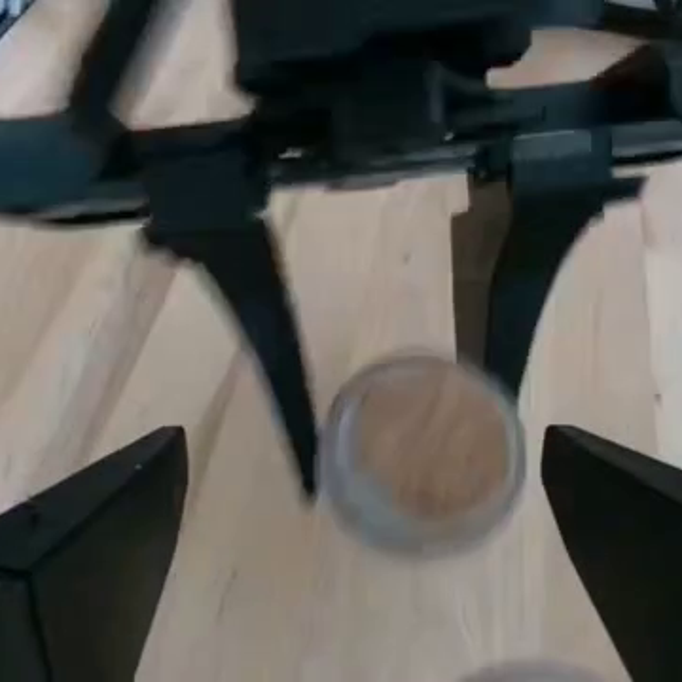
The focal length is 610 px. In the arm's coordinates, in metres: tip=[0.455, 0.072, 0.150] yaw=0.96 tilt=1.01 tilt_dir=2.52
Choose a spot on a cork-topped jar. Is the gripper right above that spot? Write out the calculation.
Cork-topped jar: pixel (425, 451)
Going straight down, the gripper lands at: (359, 465)
Offset right in the image ≈ 0.013 m
Offset up in the image ≈ 0.003 m
Image right, in the arm's axes = (cos(yaw), sin(yaw)) = (cos(0.96), sin(0.96)) = (0.574, 0.819)
Image up, in the arm's axes = (-sin(yaw), cos(yaw)) = (-0.819, 0.574)
Move = offset right × image right + offset up × image up = 0.013 × (0.574, 0.819) + 0.003 × (-0.819, 0.574) = (0.005, 0.012) m
Target = tip + move = (0.455, 0.072) + (0.005, 0.012) = (0.460, 0.084) m
Length of the move = √(0.005² + 0.012²) = 0.013 m
Lined up (within 0.02 m)? 0.013 < 0.02, so yes
